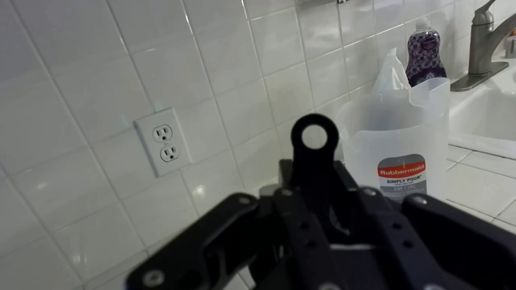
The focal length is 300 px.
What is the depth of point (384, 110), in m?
0.42
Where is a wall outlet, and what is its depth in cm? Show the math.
Position in the image: (158, 128)
Edges: (153, 114), (174, 170)
Span in the image = sqrt((174 - 153)**2 + (170 - 114)**2) = 60 px
True span ~ 11.1 cm
Distance from the camera = focal length * true span / span in the image = 300 * 11.1 / 60 = 55.5 cm
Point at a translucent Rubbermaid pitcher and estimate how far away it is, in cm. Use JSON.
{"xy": [391, 122], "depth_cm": 42.5}
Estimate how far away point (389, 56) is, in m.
0.55
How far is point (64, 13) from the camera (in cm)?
40.7
